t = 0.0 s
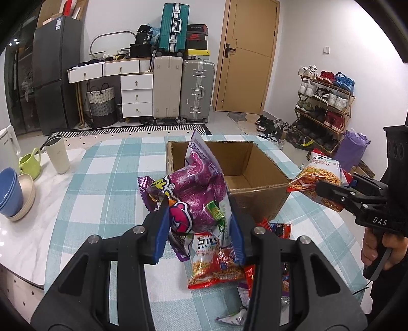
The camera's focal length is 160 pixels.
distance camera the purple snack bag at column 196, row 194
The depth is 0.13 m.
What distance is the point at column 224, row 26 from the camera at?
The depth is 2.16 m.
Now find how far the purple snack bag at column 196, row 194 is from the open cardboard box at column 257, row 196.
Close to 0.21 m.
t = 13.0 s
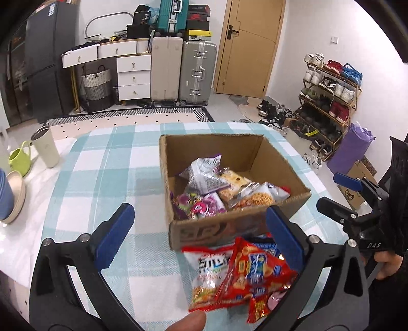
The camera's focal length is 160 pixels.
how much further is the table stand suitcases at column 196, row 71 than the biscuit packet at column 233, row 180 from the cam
Estimated 1.41 m.
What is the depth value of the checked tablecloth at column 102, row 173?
Approximately 0.37 m.
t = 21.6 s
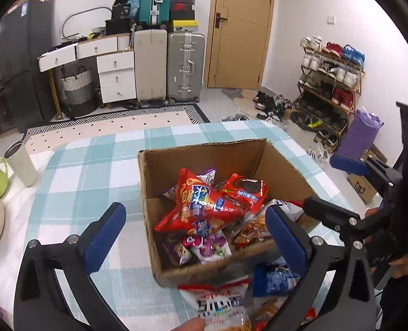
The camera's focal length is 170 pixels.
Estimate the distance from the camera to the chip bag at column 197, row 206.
Around 0.20 m.
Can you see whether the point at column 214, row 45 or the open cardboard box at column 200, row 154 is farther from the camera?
The point at column 214, row 45 lies farther out.
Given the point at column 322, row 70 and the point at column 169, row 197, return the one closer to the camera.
The point at column 169, row 197 is closer to the camera.
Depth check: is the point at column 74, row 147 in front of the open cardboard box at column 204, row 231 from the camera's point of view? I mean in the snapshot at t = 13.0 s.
No
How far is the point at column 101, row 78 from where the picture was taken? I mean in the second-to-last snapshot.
Maybe 1.54 m.
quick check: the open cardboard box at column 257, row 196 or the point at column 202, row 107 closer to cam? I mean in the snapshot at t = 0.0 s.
That's the open cardboard box at column 257, row 196.
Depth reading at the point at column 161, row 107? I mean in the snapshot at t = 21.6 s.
That's 1.84 m.
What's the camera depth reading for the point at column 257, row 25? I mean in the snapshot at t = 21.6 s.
Around 2.15 m.
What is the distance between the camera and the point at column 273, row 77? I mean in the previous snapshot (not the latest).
2.89 m from the camera.
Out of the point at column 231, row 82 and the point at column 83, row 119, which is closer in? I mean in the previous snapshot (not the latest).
The point at column 83, row 119 is nearer.
